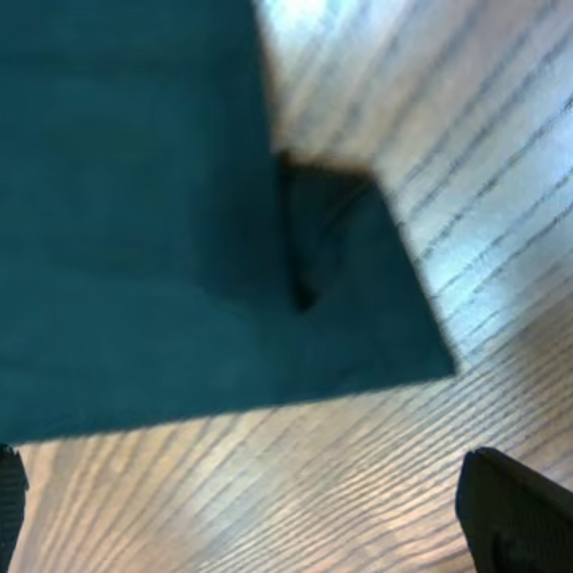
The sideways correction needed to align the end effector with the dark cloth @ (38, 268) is 7.6 cm to the left.
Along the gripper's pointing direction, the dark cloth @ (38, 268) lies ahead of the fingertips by 10.6 cm.
